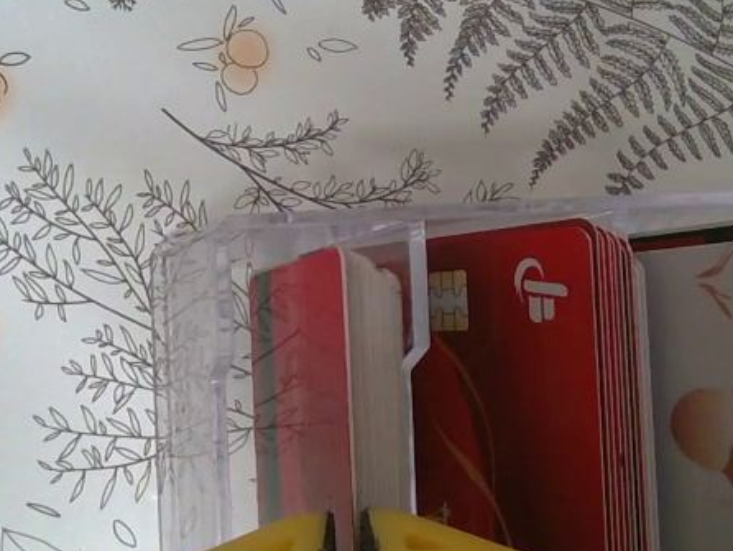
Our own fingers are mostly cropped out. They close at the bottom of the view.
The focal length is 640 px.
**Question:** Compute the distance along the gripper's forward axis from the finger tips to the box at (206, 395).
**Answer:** 5.7 cm.

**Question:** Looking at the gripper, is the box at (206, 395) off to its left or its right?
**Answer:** Left.

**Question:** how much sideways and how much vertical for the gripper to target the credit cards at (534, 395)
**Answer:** Right by 2.9 cm, then up by 1.5 cm.

